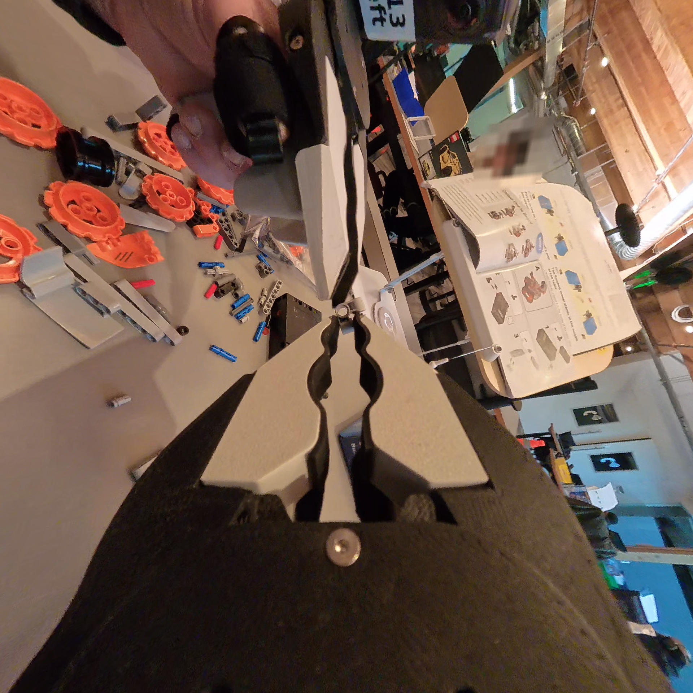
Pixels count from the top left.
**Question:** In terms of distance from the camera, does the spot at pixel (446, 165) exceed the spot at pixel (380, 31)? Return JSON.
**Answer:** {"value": true}

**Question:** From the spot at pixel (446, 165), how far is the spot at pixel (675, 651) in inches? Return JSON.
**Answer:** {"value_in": 168.2}

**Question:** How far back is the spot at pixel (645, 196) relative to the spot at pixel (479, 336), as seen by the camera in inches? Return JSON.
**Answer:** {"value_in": 157.2}

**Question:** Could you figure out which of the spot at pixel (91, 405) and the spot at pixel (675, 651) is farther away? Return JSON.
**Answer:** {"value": "spot at pixel (675, 651)"}

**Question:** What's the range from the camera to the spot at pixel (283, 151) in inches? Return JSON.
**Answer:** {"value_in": 5.1}

